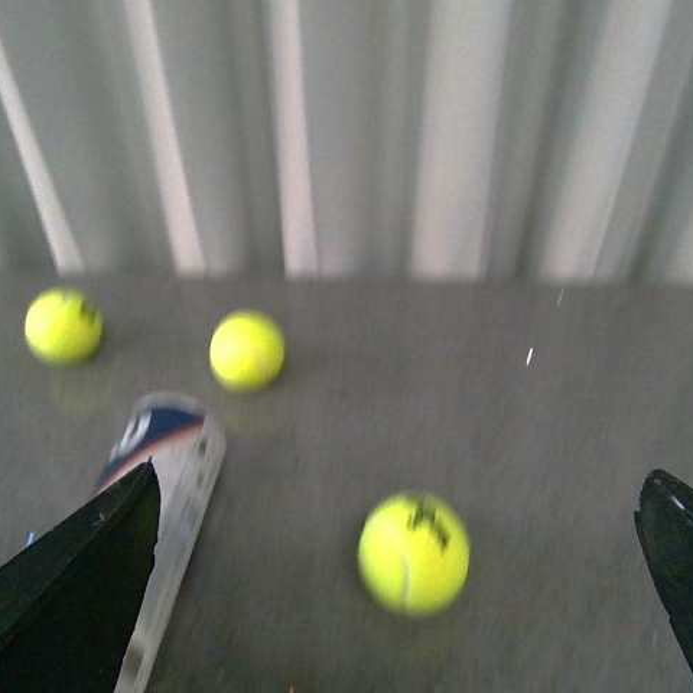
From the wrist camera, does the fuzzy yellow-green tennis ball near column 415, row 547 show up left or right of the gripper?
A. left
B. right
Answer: B
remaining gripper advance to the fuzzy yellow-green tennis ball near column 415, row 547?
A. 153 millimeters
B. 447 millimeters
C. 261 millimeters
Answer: A
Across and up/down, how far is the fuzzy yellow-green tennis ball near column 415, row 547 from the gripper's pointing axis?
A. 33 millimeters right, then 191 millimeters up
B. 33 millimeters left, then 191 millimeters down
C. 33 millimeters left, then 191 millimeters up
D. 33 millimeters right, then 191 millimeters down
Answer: D
